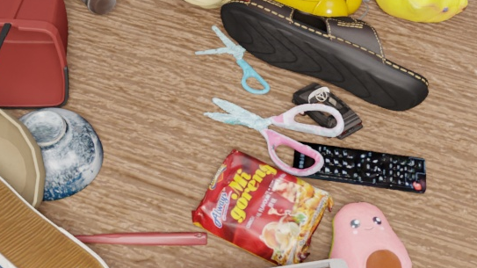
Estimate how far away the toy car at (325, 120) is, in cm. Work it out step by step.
Opposite edges: (300, 88), (354, 132)
Actual size parallel to the image plane ≈ 8.1 cm
Size in the image = √((354 − 300)² + (132 − 88)²) = 70 px
Focal length ≈ 810 px
Distance from the camera = focal length × actual size / size in the image = 810 × 8.1 / 70 = 93.7 cm
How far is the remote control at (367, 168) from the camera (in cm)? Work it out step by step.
Opposite edges: (293, 157), (426, 176)
Actual size parallel to the image plane ≈ 15.2 cm
Size in the image = √((426 − 293)² + (176 − 157)²) = 134 px
Distance from the camera = focal length × actual size / size in the image = 810 × 15.2 / 134 = 91.9 cm
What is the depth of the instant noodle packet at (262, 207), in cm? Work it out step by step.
Opposite edges: (210, 184), (314, 234)
Actual size parallel to the image plane ≈ 12.3 cm
Size in the image = √((314 − 210)² + (234 − 184)²) = 115 px
Distance from the camera = focal length × actual size / size in the image = 810 × 12.3 / 115 = 86.6 cm
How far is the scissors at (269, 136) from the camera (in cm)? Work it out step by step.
Opposite edges: (204, 114), (344, 122)
Actual size parallel to the image plane ≈ 16.1 cm
Size in the image = √((344 − 204)² + (122 − 114)²) = 140 px
Distance from the camera = focal length × actual size / size in the image = 810 × 16.1 / 140 = 93.2 cm
